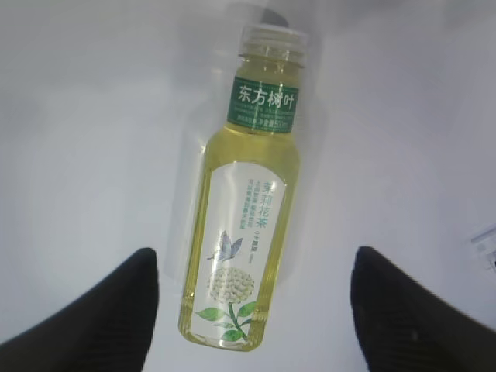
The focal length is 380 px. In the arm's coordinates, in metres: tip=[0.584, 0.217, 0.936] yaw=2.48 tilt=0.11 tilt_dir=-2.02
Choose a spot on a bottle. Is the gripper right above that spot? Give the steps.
Bottle: pixel (252, 158)
Where the gripper would land: (257, 184)
Gap right in the image ≈ -0.002 m
Gap up in the image ≈ 0.015 m
Image right, in the arm's axes = (cos(yaw), sin(yaw)) = (cos(2.48), sin(2.48)) = (-0.789, 0.614)
Image up, in the arm's axes = (-sin(yaw), cos(yaw)) = (-0.614, -0.789)
Move = gap right × image right + gap up × image up = -0.002 × (-0.789, 0.614) + 0.015 × (-0.614, -0.789) = (-0.008, -0.013) m
New position = tip + move = (0.584, 0.217) + (-0.008, -0.013) = (0.576, 0.204) m
Distance to move = √((-0.008)² + (-0.013)²) = 0.015 m
Lined up (within 0.02 m)? 0.015 < 0.02, so yes
